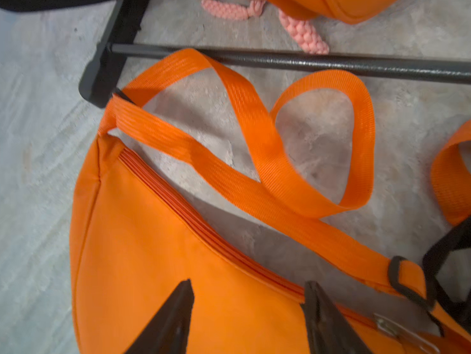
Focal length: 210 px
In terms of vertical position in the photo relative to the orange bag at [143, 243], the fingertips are further down.
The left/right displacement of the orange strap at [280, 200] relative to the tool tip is 0.8 in to the right.
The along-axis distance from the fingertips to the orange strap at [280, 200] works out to 2.6 in.
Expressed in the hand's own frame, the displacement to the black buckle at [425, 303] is 3.3 in to the right, 0.5 in down and 0.2 in forward.
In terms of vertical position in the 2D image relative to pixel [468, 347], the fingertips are further up.
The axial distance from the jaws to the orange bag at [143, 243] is 3.3 in.
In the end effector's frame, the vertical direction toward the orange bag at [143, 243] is down.
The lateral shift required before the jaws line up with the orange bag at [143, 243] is 4.0 in to the left.
